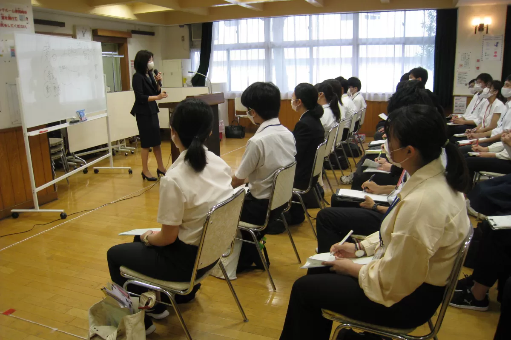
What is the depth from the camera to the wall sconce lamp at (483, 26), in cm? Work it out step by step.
Edge pixels: (472, 22), (491, 22)
Real size across the line of sight ≈ 31.6 cm
Size in the image = 491 - 472 = 19 px
Focal length ≈ 410 px
Depth = focal length × real size / size in the image = 410 × 31.6 / 19 = 681.9 cm
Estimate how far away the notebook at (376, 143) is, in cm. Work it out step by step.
Edge pixels: (369, 143), (384, 142)
Real size across the line of sight ≈ 17.3 cm
Size in the image = √((384 - 369)² + (143 - 142)²) = 15 px
Depth = focal length × real size / size in the image = 410 × 17.3 / 15 = 472.9 cm
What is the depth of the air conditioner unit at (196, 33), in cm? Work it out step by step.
Edge pixels: (196, 23), (196, 40)
Real size across the line of sight ≈ 38.2 cm
Size in the image = 40 - 23 = 17 px
Depth = focal length × real size / size in the image = 410 × 38.2 / 17 = 921.3 cm
